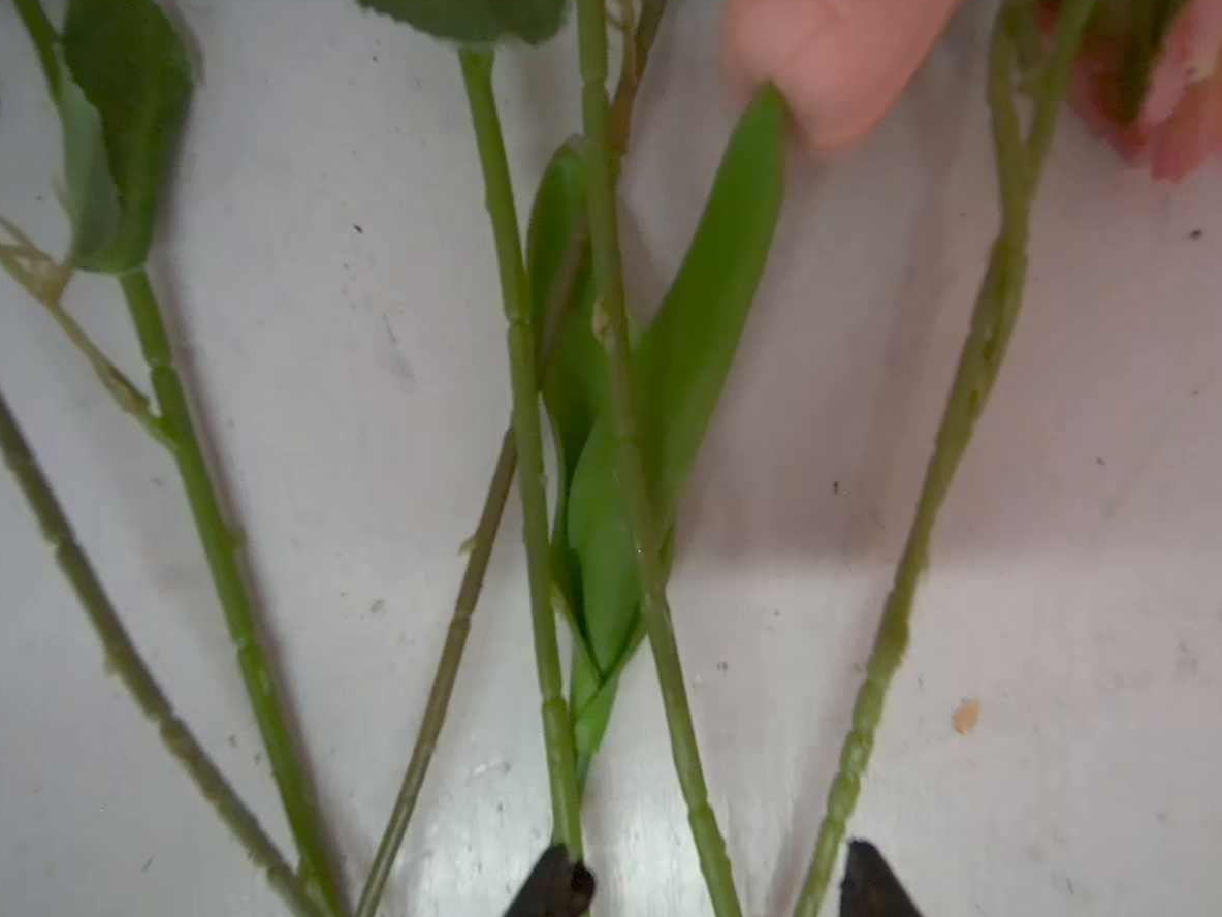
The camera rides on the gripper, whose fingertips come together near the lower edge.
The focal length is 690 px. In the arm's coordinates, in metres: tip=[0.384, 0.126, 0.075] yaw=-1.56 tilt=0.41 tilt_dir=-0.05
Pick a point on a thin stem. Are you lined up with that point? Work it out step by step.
Thin stem: pixel (656, 603)
Spot straight below the gripper: (700, 715)
Gap right in the image ~ -0.010 m
Gap up in the image ~ 0.026 m
Image right, in the arm's axes = (cos(yaw), sin(yaw)) = (cos(-1.56), sin(-1.56)) = (0.011, -1.000)
Image up, in the arm's axes = (-sin(yaw), cos(yaw)) = (1.000, 0.011)
Move = gap right * image right + gap up * image up = -0.010 * (0.011, -1.000) + 0.026 * (1.000, 0.011) = (0.026, 0.010) m
New position = tip + move = (0.384, 0.126) + (0.026, 0.010) = (0.410, 0.136) m
Distance to move = sqrt(0.026**2 + 0.010**2) = 0.028 m
Lined up (within 0.02 m)? 0.028 >= 0.02, so no
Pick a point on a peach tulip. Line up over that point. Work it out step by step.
Peach tulip: pixel (842, 5)
Spot straight below the gripper: (700, 715)
Gap right in the image ~ 0.022 m
Gap up in the image ~ 0.125 m
Image right, in the arm's axes = (cos(yaw), sin(yaw)) = (cos(-1.56), sin(-1.56)) = (0.011, -1.000)
Image up, in the arm's axes = (-sin(yaw), cos(yaw)) = (1.000, 0.011)
Move = gap right * image right + gap up * image up = 0.022 * (0.011, -1.000) + 0.125 * (1.000, 0.011) = (0.125, -0.021) m
New position = tip + move = (0.384, 0.126) + (0.125, -0.021) = (0.509, 0.105) m
Distance to move = sqrt(0.125**2 + (-0.021)**2) = 0.127 m
Lined up already (within 0.02 m)? 0.127 >= 0.02, so no
